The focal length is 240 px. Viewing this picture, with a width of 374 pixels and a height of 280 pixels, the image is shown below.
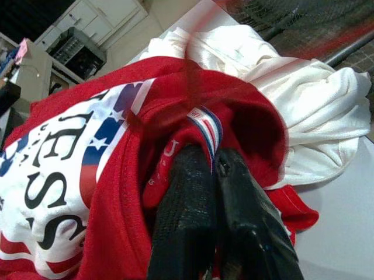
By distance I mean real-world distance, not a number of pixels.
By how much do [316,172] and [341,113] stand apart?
0.215ft

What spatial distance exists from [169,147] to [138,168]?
0.017 meters

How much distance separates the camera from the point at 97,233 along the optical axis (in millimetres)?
95

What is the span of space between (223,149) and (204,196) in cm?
2.5

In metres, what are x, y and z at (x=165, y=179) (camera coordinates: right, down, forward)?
(-0.008, 0.015, 0.091)

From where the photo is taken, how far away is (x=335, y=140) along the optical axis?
0.218 m

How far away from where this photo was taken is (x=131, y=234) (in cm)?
8.7

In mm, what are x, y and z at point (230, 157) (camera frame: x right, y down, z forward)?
(14, 6, 78)

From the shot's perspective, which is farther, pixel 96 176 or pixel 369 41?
pixel 369 41

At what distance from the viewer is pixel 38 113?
20.2 cm

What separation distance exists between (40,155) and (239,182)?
124 mm

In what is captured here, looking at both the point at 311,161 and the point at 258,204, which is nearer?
the point at 258,204

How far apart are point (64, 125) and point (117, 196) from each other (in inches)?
3.32

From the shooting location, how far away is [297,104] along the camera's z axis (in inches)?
9.48

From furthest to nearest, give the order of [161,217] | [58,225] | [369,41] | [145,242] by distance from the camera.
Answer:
[369,41] > [58,225] > [145,242] > [161,217]

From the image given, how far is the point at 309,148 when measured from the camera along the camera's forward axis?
0.729 feet

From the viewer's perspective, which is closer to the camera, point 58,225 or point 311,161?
point 58,225

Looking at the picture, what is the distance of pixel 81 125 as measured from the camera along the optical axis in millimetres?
141

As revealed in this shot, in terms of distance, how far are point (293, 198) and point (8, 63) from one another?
3.952ft

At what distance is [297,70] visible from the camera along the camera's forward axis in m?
0.261

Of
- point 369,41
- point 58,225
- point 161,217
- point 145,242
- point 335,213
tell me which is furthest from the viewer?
point 369,41

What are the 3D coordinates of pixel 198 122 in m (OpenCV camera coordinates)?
(0.004, -0.007, 0.090)

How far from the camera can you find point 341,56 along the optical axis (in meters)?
0.620
